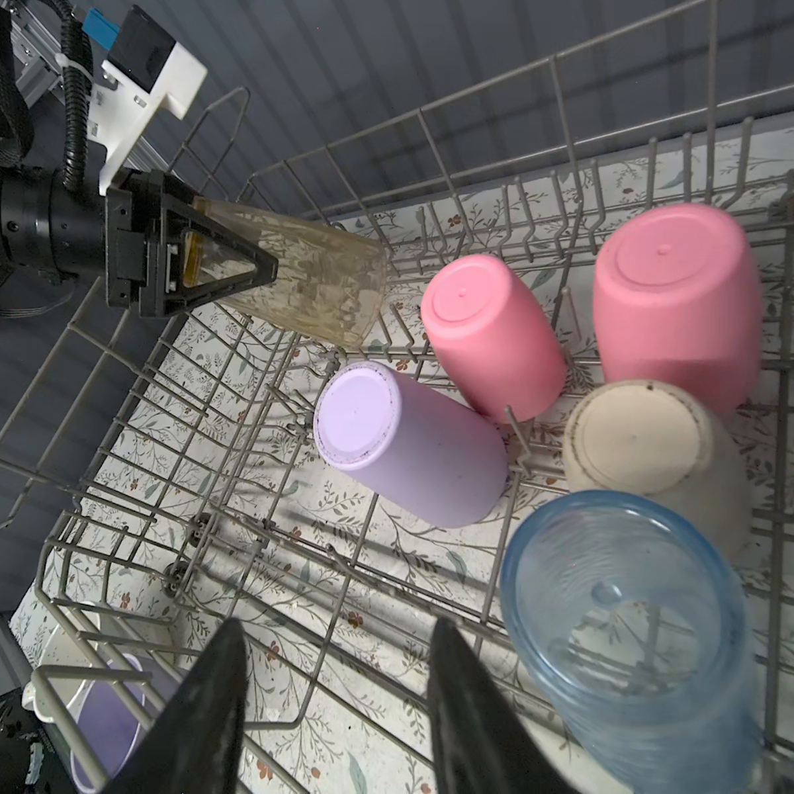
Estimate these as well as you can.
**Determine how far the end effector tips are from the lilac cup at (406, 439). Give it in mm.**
~148 mm

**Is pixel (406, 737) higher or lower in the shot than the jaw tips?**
lower

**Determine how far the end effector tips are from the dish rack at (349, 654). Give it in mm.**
~267 mm

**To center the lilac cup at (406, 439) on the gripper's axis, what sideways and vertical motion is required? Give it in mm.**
39 mm right; 42 mm down

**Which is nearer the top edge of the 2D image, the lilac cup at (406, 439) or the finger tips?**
the lilac cup at (406, 439)

